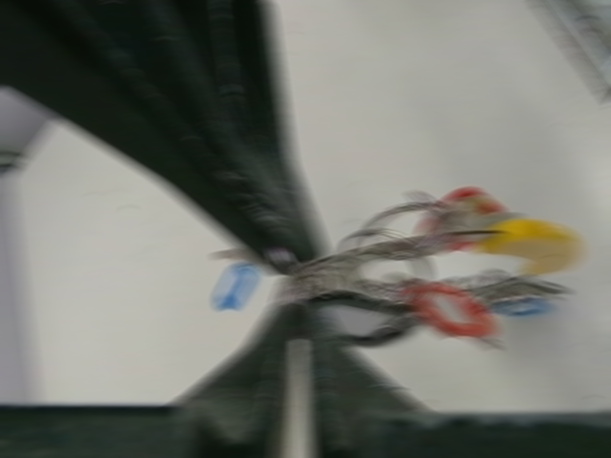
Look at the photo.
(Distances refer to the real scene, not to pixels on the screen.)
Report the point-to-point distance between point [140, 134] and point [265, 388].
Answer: 64 mm.
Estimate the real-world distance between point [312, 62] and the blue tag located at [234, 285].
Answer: 207 mm.
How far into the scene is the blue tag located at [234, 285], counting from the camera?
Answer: 499 mm.
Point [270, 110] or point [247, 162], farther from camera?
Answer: Point [270, 110].
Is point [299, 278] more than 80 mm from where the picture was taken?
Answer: Yes.
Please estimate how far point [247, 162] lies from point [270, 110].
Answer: 30 mm.
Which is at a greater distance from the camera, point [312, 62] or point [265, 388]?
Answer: Point [312, 62].
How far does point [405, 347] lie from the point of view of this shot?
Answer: 385 mm.
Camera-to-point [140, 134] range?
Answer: 120 mm.
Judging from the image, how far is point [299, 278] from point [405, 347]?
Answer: 261 mm.
